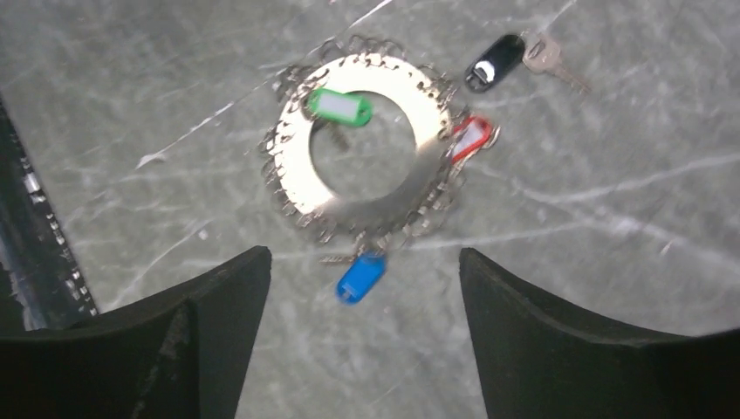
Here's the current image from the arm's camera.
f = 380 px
(1) Suppose a calibration error shifted a marker from the green tag seen at (346, 108) to the black key seen at (489, 69). In which direction is the shift, right or left?
Solution: Right
(2) Someone told to hand over the right one of the black key seen at (489, 69) and the green tag seen at (346, 108), as seen in this photo, gives the black key seen at (489, 69). Was that wrong?
Solution: No
(3) If a perception system reported the silver key seen at (540, 60)'s side relative to the gripper in the camera view without error, which side would it report, left or right?
Solution: Right
(4) Would moving the silver key seen at (540, 60) a bit to the right, as the camera sees it, bring it sideways closer to the blue key seen at (366, 271)?
Solution: No
(5) When a scanner sweeps this picture from top to bottom, does it reach the blue key seen at (366, 271) earlier than the green tag seen at (346, 108)?
Solution: No
(6) If paint floods the photo upward from the bottom, does the silver key seen at (540, 60) stay clear of it longer than the blue key seen at (366, 271)?
Solution: Yes
